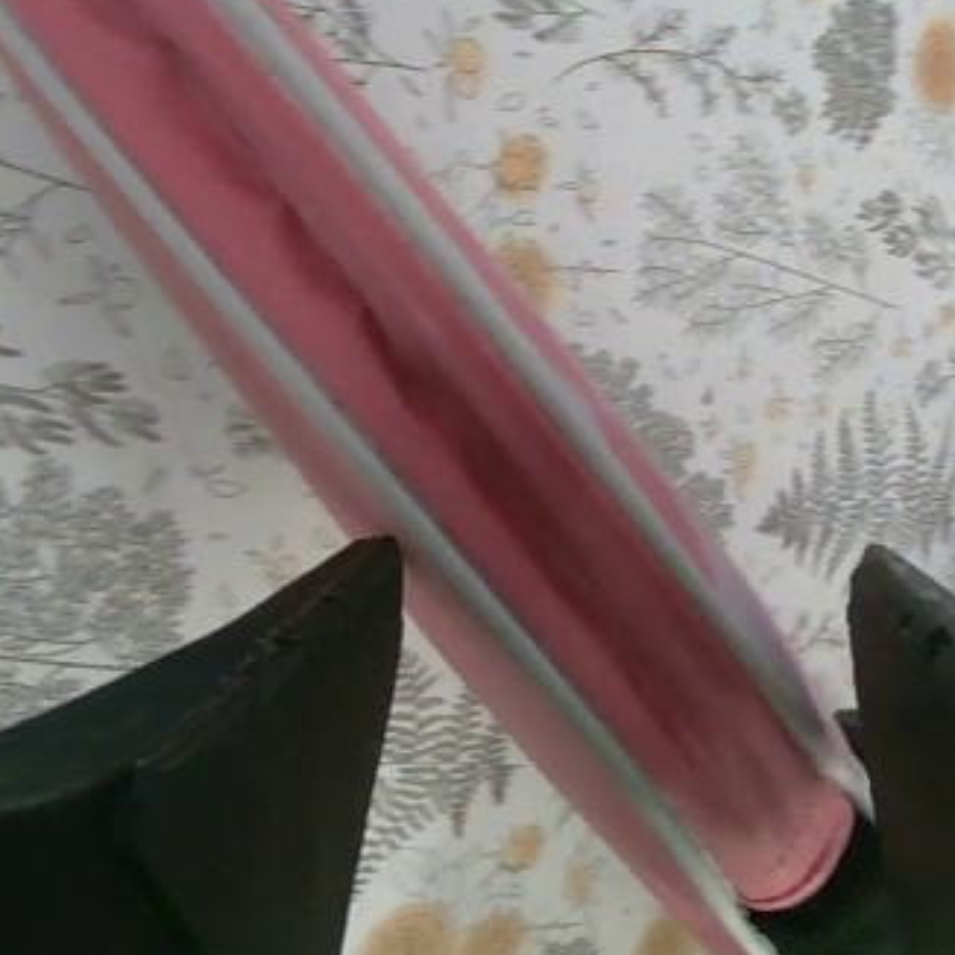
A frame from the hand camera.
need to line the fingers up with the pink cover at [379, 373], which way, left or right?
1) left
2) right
1)
